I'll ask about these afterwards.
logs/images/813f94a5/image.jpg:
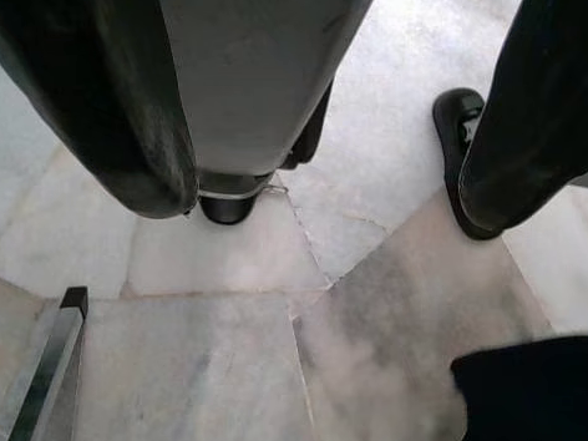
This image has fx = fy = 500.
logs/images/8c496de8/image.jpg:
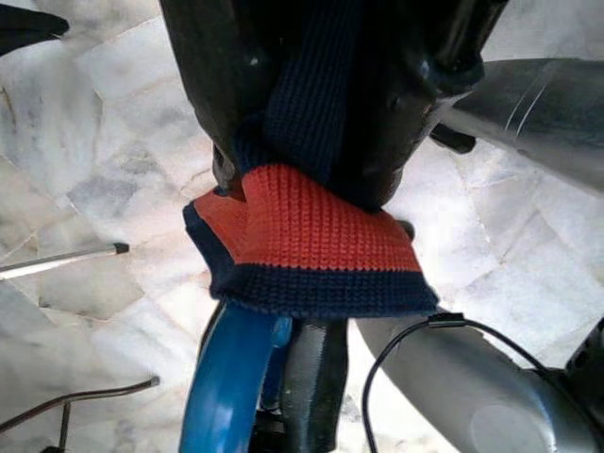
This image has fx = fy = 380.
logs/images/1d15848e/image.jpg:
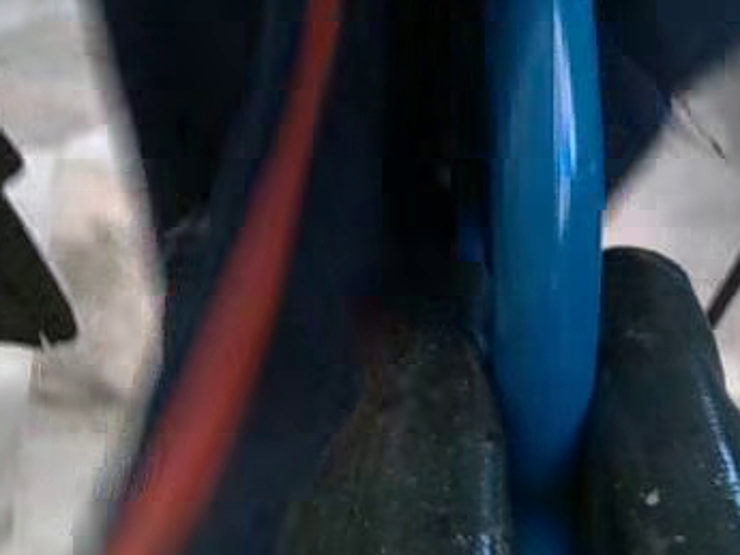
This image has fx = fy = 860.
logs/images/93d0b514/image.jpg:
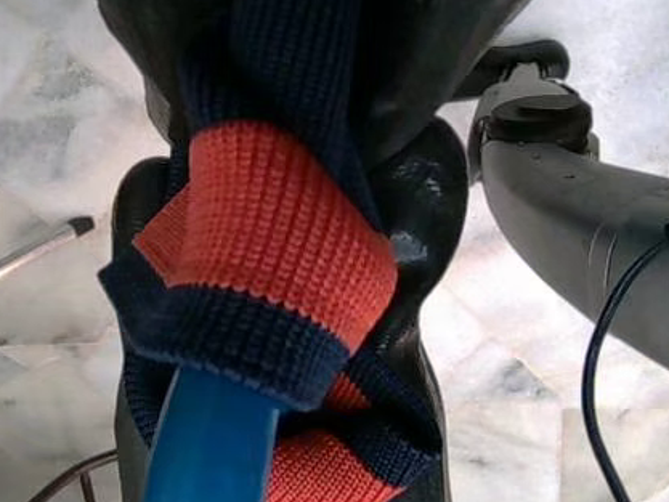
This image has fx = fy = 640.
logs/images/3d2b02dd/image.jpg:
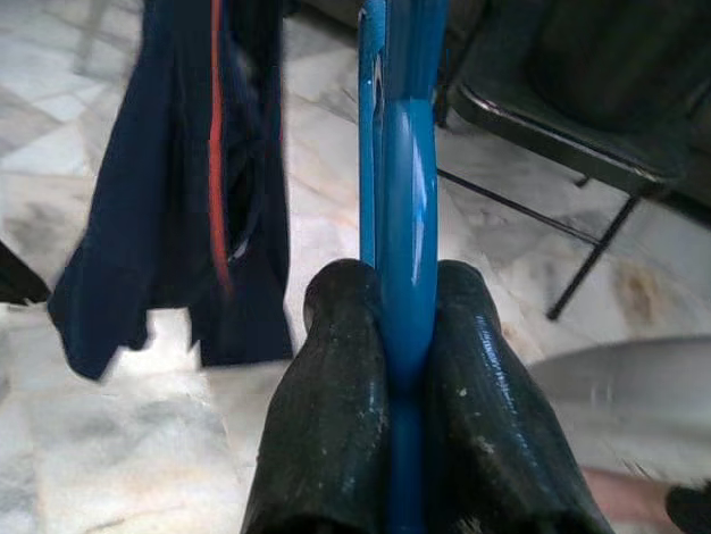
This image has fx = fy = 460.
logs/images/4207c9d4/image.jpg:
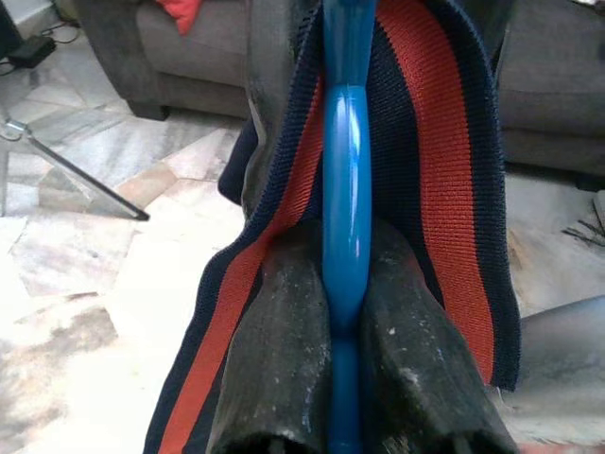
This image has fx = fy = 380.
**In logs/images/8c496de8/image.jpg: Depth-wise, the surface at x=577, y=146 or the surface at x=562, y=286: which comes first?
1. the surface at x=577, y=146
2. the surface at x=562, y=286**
1

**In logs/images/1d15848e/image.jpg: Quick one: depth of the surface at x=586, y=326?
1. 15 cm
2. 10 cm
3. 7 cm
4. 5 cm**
3

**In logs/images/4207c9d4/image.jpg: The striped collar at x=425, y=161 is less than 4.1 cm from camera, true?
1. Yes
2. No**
2

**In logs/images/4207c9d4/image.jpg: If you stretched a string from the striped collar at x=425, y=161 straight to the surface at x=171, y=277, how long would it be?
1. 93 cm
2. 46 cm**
1

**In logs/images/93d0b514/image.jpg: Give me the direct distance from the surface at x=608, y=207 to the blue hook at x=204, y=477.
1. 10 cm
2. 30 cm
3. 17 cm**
2

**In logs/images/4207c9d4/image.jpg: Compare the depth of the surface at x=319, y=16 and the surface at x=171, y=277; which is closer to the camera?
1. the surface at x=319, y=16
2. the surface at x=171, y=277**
1

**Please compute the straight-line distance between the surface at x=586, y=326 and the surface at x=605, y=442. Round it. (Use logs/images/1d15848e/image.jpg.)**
1 cm

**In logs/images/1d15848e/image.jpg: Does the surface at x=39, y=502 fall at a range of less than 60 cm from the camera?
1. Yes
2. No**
2

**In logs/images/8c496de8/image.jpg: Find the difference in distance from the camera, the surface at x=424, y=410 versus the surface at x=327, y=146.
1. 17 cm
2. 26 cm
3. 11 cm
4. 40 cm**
2

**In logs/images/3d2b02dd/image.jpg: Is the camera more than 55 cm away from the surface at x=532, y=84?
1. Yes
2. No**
1

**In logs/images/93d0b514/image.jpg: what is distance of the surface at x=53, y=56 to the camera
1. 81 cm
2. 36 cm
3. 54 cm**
1

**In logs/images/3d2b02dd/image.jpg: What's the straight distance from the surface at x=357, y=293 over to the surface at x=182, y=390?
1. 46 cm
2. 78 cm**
2

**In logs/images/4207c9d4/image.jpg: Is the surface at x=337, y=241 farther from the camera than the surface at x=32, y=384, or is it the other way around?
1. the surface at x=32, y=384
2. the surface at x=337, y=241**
1

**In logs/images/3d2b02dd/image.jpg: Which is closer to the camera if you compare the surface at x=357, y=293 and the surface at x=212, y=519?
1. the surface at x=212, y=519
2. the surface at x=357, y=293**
2

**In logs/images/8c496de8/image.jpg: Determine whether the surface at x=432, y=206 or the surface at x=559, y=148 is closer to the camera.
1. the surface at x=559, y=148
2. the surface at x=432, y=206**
1

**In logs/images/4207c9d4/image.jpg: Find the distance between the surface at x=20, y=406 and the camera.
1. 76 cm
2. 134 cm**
1

